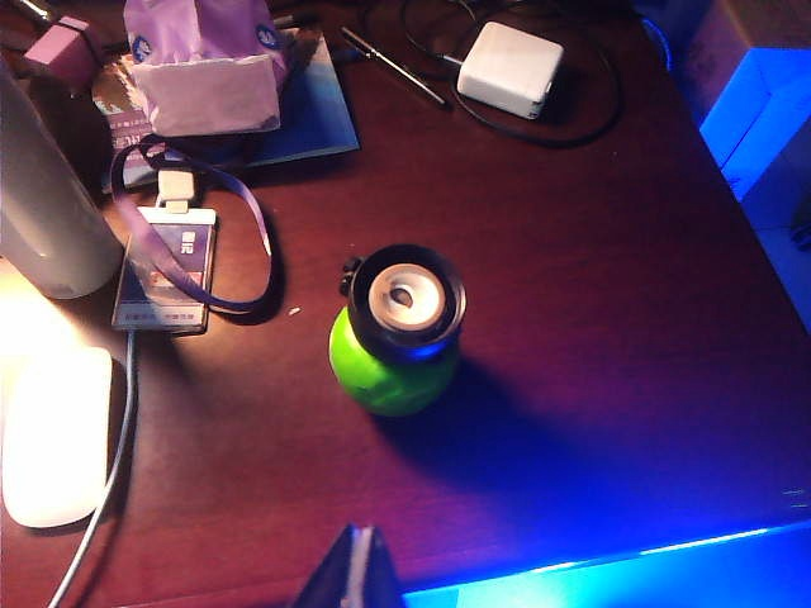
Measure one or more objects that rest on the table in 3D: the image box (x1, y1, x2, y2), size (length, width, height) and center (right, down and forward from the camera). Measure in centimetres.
- green bottle: [329, 244, 466, 417], [7.2, 6.6, 11.7], [-0.6, 2.9, 34.5] cm
- purple lanyard: [110, 136, 272, 313], [18.0, 9.1, 1.9], [-15.9, -6.5, 44.7] cm

